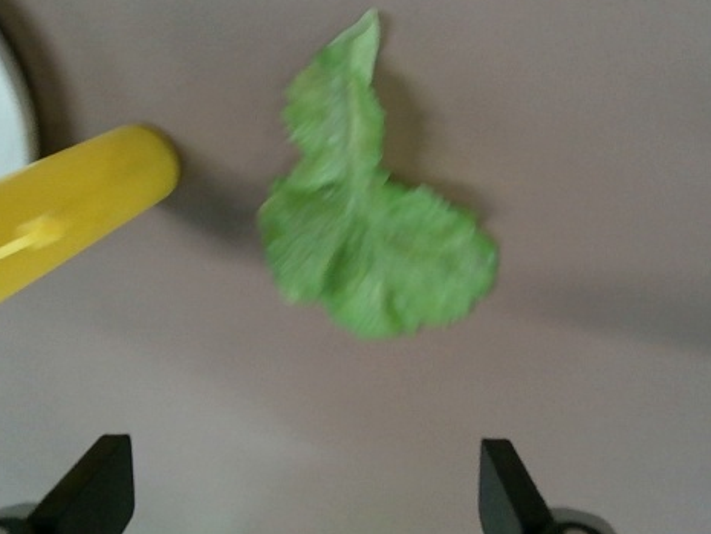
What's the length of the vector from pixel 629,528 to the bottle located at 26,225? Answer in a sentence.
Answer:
My estimate is 36.6 cm.
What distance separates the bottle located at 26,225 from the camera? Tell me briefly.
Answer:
24.7 cm from the camera.
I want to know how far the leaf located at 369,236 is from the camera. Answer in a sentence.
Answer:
The depth is 30.5 cm.
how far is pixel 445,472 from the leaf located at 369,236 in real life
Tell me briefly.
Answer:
Looks like 17.8 cm.
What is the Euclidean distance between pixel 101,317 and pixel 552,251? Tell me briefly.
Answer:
Around 31.9 cm.
